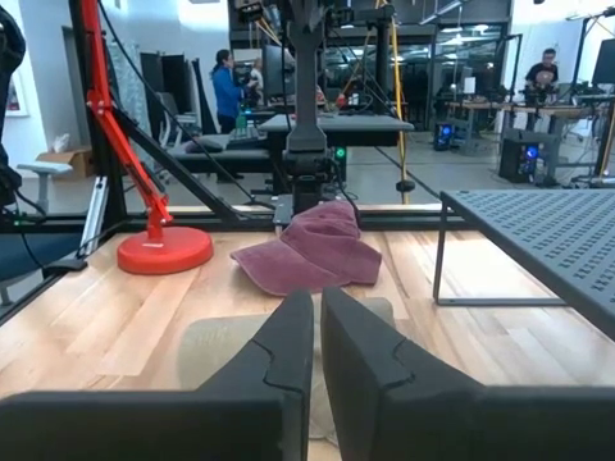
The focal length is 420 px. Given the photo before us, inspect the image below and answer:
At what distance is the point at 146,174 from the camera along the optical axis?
633 millimetres

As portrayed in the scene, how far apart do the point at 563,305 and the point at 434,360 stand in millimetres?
531

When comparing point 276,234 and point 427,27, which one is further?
point 427,27

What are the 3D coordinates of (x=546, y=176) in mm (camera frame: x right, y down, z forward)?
(2414, -553, 4382)

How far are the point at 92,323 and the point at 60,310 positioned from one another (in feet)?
0.21

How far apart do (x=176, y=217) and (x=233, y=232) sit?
131mm

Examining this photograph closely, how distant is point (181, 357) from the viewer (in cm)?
35.0

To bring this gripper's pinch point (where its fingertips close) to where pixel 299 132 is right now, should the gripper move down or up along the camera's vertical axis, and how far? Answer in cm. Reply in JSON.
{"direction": "up", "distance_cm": 18.9}

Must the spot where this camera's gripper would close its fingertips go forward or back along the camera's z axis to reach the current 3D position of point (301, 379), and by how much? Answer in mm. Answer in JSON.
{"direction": "back", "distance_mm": 49}

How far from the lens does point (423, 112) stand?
5.11 metres

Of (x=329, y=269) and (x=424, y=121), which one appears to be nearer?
(x=329, y=269)

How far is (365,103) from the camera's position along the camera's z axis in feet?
5.30

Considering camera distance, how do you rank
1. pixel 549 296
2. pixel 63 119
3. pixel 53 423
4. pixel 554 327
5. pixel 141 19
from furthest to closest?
pixel 63 119 > pixel 141 19 > pixel 549 296 > pixel 554 327 > pixel 53 423

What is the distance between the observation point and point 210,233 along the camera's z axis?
2.479 feet

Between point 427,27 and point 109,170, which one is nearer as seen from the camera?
point 109,170

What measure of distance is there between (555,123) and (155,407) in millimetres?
5067

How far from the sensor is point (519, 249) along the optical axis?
31.2cm

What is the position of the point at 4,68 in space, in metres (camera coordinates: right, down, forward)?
(-0.558, -0.299, 0.721)

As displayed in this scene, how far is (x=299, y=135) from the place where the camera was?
72.1 cm

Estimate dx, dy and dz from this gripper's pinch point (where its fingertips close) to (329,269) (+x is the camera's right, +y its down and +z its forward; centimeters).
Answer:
(2.6, 3.2, 44.5)

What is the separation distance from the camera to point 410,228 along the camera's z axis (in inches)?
30.65

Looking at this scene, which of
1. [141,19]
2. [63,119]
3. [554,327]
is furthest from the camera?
[63,119]

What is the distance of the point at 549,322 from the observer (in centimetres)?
47.8

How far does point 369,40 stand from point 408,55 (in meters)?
3.70

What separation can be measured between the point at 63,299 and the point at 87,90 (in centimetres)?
35.4

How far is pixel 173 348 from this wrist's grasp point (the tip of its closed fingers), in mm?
353

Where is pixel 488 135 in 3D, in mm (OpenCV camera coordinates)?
(2254, -1195, 5363)
